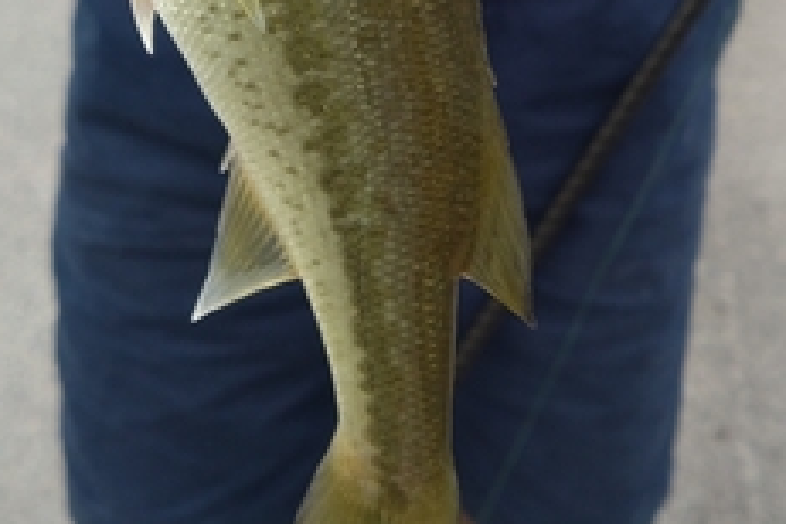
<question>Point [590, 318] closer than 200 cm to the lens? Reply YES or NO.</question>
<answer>YES.</answer>
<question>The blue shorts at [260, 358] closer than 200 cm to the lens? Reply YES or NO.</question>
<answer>YES.</answer>
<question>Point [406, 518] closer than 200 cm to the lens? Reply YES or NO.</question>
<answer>YES.</answer>
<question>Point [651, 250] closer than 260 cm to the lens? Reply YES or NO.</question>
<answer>YES.</answer>
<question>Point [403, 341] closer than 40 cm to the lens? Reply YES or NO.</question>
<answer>NO.</answer>
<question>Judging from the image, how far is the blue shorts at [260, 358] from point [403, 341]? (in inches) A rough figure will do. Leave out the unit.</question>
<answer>12</answer>
